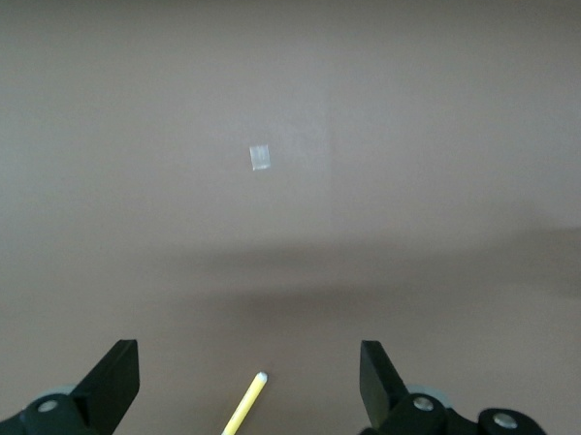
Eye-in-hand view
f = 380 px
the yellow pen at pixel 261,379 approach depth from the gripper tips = 328 mm
